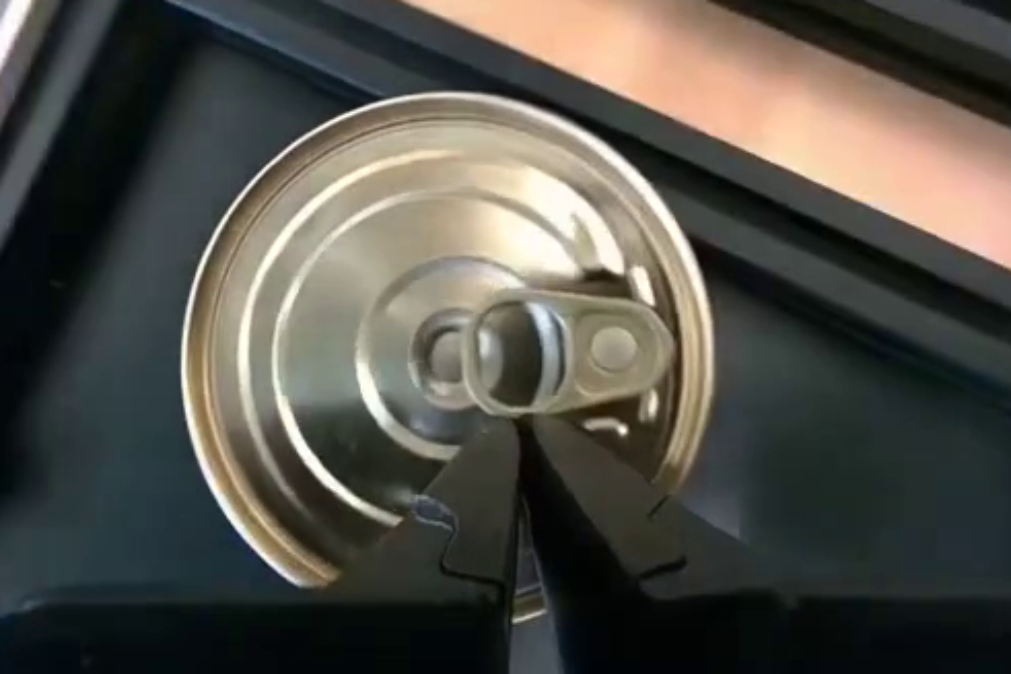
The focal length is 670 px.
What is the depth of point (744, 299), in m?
0.140
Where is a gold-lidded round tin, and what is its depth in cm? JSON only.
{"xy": [449, 200], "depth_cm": 12.0}
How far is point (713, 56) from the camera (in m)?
0.141
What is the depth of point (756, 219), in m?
0.130
